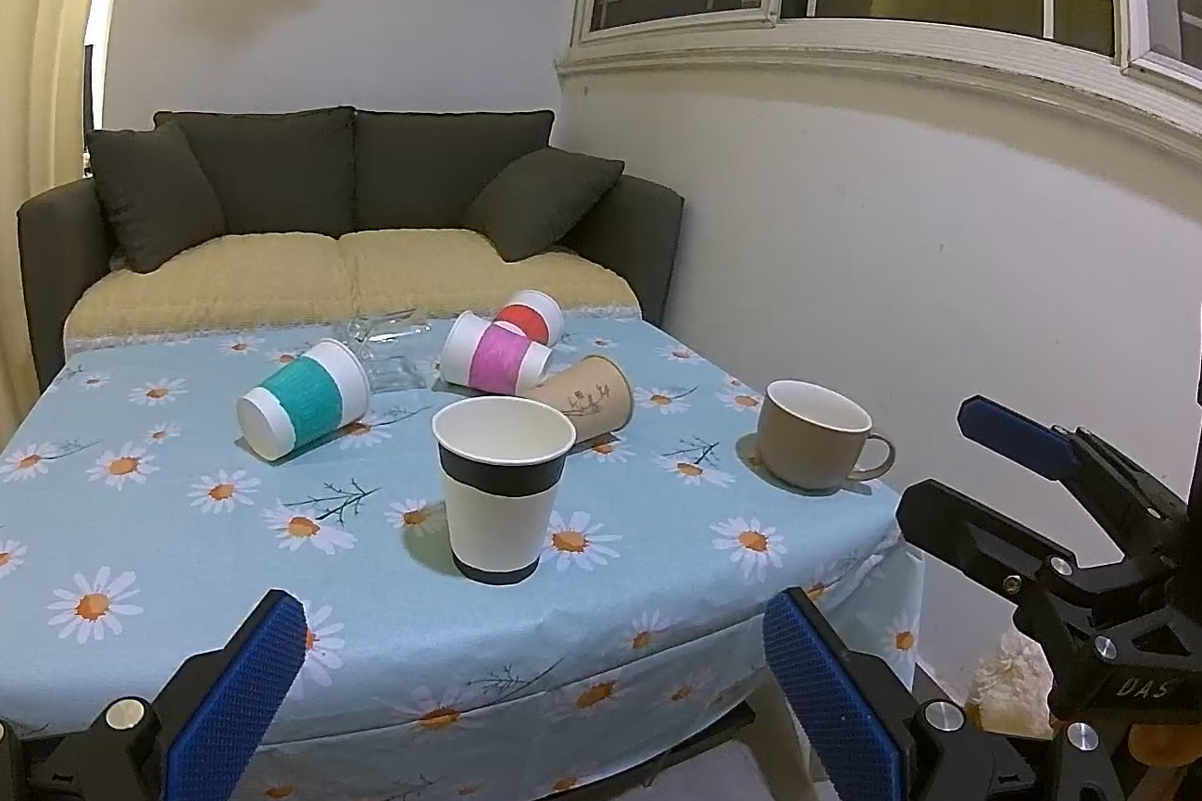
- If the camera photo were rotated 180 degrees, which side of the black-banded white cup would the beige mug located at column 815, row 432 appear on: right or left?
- left
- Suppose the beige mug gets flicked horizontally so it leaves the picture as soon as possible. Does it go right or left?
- right
